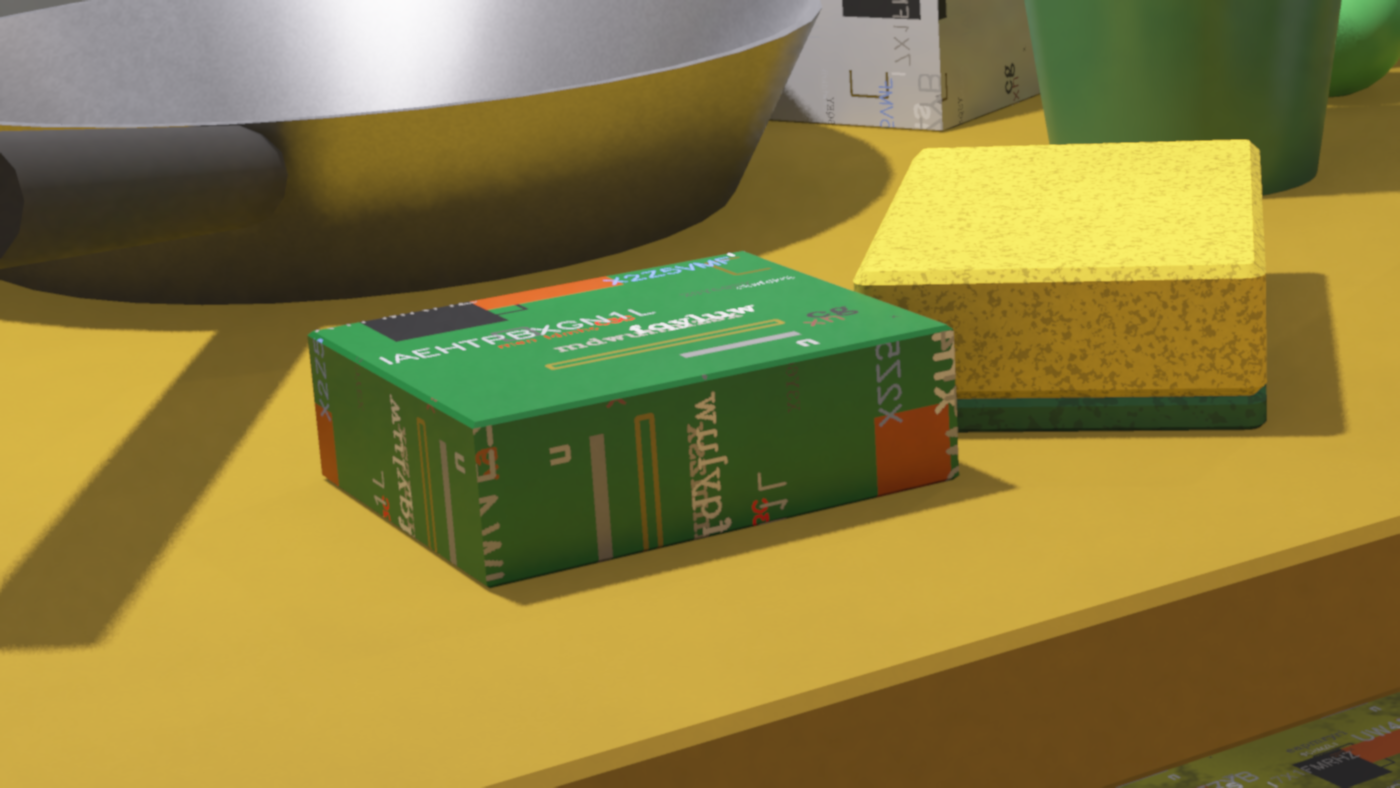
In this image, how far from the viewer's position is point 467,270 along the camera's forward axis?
2.093 feet

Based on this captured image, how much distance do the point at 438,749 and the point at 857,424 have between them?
0.113 meters

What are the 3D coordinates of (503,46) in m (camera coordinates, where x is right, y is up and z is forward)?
(-0.056, 0.099, 0.815)

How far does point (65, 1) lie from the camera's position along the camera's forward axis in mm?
3028

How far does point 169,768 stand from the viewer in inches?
15.24

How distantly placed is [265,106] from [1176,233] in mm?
363

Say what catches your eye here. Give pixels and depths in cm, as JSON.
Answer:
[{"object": "box", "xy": [632, 412], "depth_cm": 45.2}]

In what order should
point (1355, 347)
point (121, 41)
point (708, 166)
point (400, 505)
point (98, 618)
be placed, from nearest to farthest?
1. point (98, 618)
2. point (400, 505)
3. point (1355, 347)
4. point (708, 166)
5. point (121, 41)

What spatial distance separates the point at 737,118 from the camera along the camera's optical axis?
0.669 meters

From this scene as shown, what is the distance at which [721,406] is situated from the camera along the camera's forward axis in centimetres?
45.9

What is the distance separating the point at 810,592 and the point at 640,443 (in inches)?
1.51

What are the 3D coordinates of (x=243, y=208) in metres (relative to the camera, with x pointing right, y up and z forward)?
(-0.092, 0.037, 0.576)

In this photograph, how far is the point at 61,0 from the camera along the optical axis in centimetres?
302.6

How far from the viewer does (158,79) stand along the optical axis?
2.628ft

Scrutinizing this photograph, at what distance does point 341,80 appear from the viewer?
0.818 m

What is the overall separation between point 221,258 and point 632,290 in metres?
0.147

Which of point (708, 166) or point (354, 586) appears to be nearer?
point (354, 586)

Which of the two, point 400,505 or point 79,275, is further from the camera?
point 79,275
